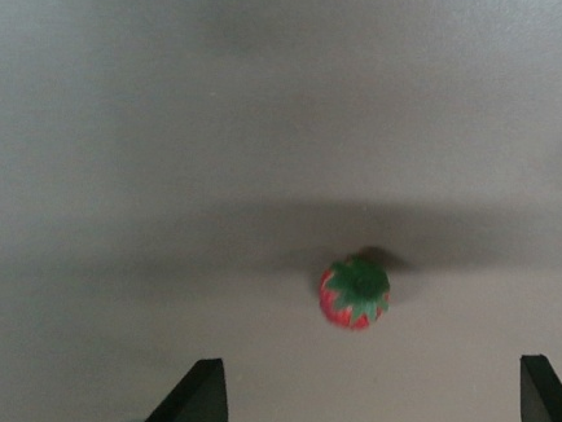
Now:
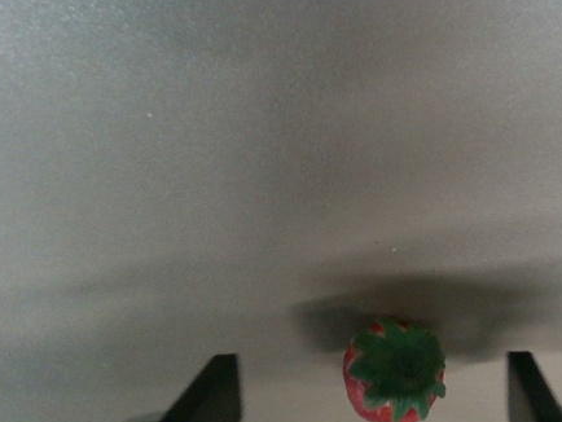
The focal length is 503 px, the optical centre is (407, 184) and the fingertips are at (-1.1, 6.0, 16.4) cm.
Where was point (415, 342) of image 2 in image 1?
[370, 274]
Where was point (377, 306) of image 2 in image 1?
[347, 247]
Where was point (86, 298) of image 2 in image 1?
[128, 227]
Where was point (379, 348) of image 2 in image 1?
[345, 275]
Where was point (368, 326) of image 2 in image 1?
[340, 259]
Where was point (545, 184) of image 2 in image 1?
[471, 176]
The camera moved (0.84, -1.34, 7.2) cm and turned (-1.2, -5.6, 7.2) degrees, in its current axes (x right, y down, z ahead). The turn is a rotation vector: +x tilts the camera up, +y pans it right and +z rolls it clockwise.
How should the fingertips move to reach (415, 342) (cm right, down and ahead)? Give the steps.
Match in image 1: (370, 274)
Lens distortion: small
With the camera's turn undone = (370, 274) rotated by (1.2, 5.6, -7.2) degrees = (430, 264)
Shift in y = 264 − 342 = -78 px
Pixels from centre = 264 − 184 = 80 px
Depth = (focal length × move down − pixels from centre × move ahead) / shift = (503 × (-1.34) − 80 × 7.2) / (-78) = (-674.02 − 576) / (-78) = -1250.02 / (-78) = 16.0 cm
Right of the camera = (x − centre x) × depth / focal length = (415 − 407) × 16.0 / 503 = 0.3 cm
Down from the camera = (y − centre y) × depth / focal length = (342 − 184) × 16.0 / 503 = 5.0 cm
Offset = (right, down, depth) − fingertips = (0.3, 5.0, 16.0) − (-1.1, 6.0, 16.4) = (1.4, -1.0, -0.4) cm
Between the fingers? yes
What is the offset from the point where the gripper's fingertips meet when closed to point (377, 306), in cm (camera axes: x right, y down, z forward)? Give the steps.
Match in image 1: (347, 247)
Lens distortion: small
With the camera's turn undone = (347, 247) rotated by (1.2, 5.6, -7.2) degrees = (404, 240)
Shift in y = 240 − 306 = -66 px
Pixels from centre = 240 − 184 = 56 px
Depth = (focal length × move down − pixels from centre × move ahead) / shift = (503 × (-1.34) − 56 × 7.2) / (-66) = (-674.02 − 403.2) / (-66) = -1077.22 / (-66) = 16.3 cm
Right of the camera = (x − centre x) × depth / focal length = (377 − 407) × 16.3 / 503 = -1.0 cm
Down from the camera = (y − centre y) × depth / focal length = (306 − 184) × 16.3 / 503 = 4.0 cm
Offset = (right, down, depth) − fingertips = (-1.0, 4.0, 16.3) − (-1.1, 6.0, 16.4) = (0.1, -2.0, -0.1) cm
Between the fingers? no
